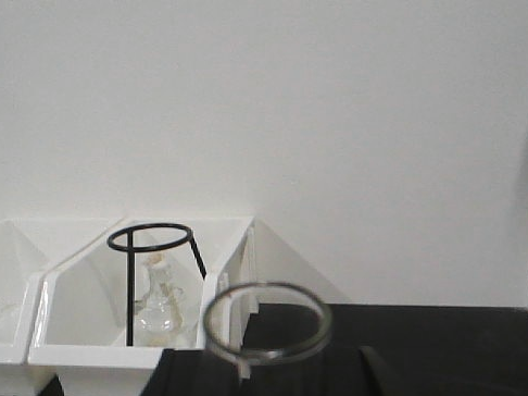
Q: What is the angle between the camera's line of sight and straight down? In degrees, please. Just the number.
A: 75
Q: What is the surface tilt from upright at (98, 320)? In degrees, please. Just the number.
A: 6
